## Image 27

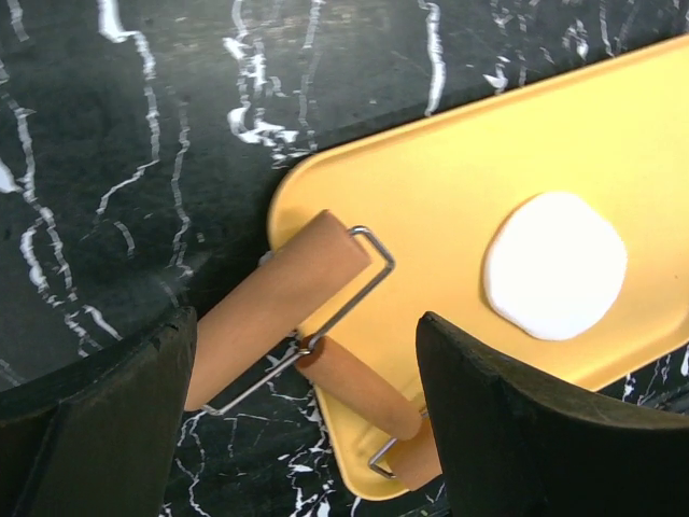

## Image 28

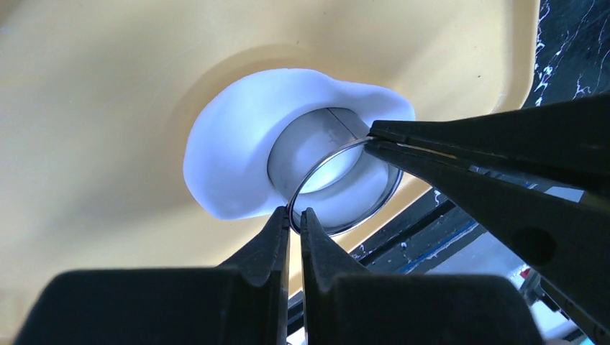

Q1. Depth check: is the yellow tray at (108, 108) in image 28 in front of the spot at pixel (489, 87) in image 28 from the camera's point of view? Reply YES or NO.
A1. YES.

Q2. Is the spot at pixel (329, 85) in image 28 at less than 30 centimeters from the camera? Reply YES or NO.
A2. YES.

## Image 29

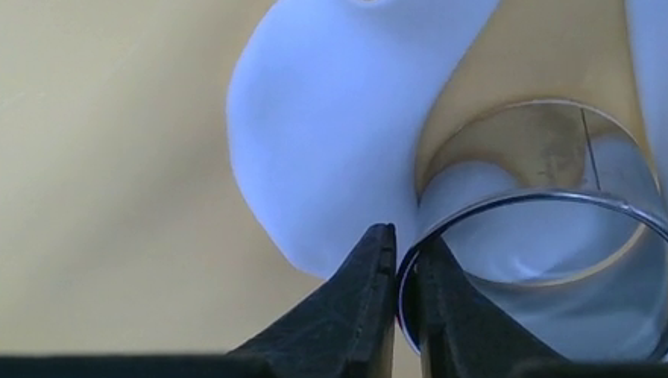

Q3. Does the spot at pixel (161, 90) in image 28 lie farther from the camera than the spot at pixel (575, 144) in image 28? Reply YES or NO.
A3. YES.

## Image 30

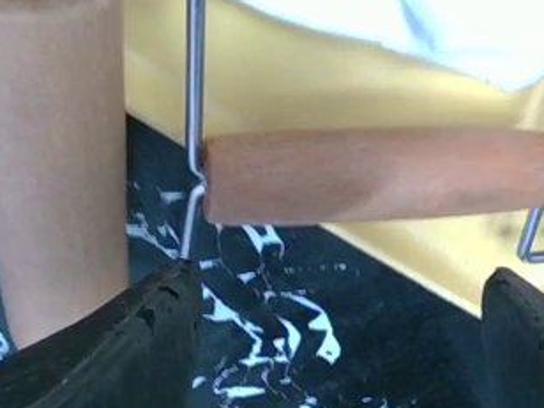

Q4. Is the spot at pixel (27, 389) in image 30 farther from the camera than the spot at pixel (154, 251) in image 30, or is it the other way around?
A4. spot at pixel (154, 251) in image 30

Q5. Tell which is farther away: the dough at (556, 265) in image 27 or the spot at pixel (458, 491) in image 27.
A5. dough at (556, 265) in image 27

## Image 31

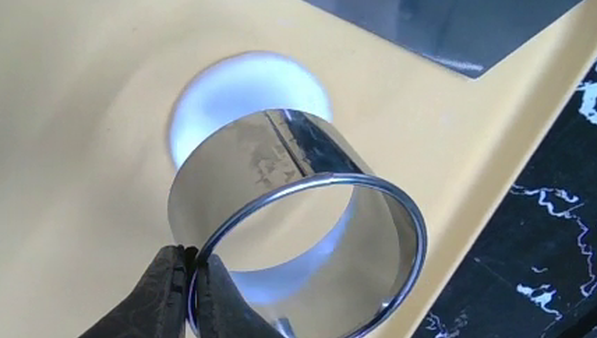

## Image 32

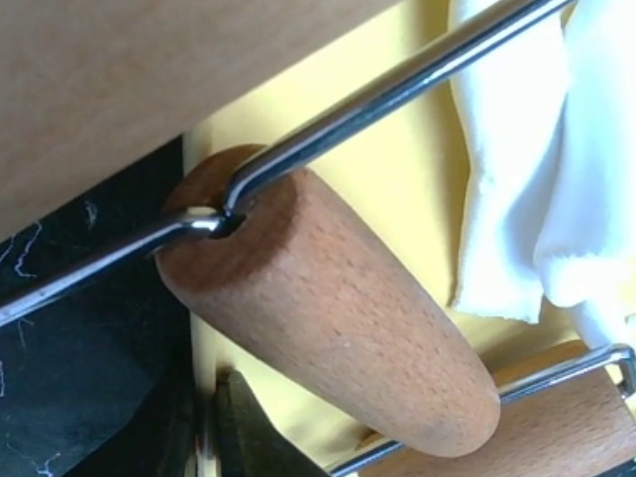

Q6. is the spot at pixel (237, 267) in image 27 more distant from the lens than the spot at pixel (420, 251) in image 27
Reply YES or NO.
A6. NO.

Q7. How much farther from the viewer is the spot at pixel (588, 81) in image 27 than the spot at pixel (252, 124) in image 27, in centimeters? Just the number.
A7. 6.4

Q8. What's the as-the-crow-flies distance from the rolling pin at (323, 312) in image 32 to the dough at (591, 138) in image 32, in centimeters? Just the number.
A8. 5.4

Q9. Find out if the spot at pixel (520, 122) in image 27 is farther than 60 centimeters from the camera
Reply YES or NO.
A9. NO.

